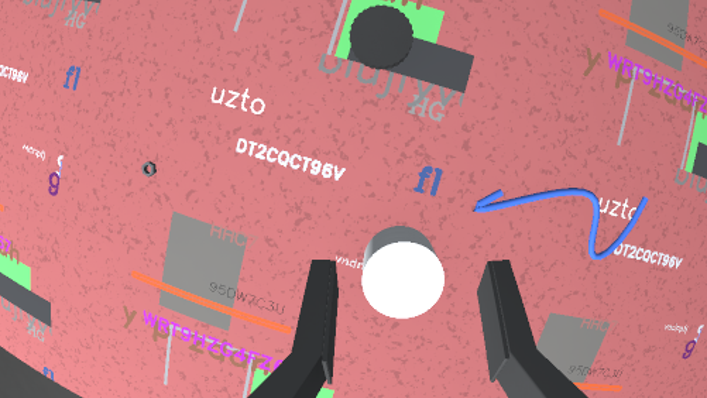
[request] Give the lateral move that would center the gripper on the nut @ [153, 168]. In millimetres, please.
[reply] left 170
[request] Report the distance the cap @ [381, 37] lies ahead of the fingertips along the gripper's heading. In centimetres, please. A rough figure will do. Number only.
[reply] 18
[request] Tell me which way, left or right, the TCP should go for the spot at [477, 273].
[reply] right
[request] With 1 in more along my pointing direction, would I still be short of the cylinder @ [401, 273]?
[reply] yep
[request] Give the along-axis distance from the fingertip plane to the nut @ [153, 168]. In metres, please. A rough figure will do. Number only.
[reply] 0.14
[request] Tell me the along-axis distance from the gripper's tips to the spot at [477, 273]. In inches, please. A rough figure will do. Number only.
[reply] 4
